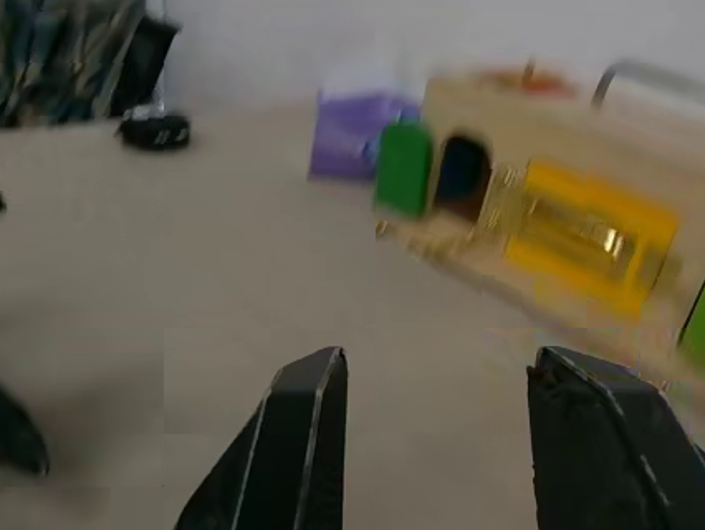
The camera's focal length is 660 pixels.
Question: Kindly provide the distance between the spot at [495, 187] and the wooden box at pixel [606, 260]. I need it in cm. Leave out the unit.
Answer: 8.9

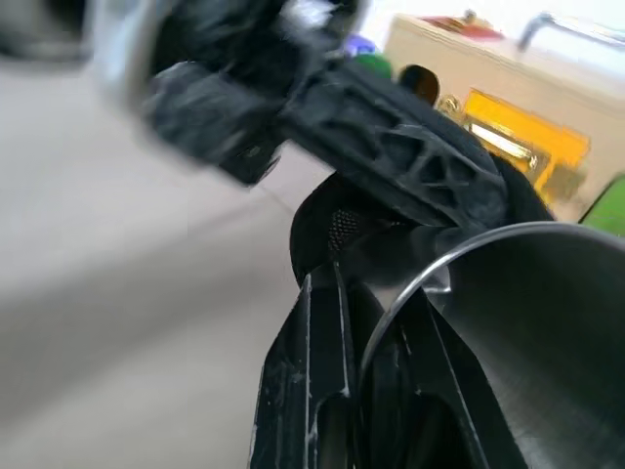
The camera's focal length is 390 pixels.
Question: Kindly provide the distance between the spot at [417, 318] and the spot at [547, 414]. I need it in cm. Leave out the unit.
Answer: 5.6

